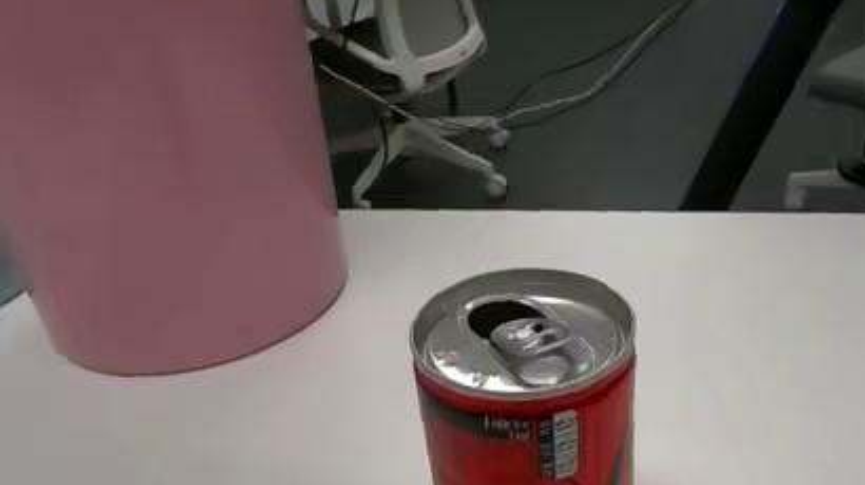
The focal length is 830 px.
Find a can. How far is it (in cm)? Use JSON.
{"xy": [526, 471], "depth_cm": 18.5}
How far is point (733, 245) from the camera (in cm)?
42.6
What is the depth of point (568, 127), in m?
2.997
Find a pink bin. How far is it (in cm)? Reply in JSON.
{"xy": [163, 62], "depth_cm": 29.8}
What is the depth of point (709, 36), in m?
3.857
